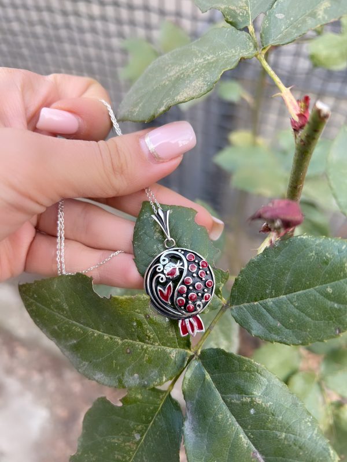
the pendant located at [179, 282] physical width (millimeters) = 24
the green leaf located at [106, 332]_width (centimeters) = 2.8
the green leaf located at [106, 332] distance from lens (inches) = 7.8
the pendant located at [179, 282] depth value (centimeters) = 20.7
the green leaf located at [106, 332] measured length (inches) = 2.3
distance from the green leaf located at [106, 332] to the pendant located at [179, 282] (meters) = 0.030
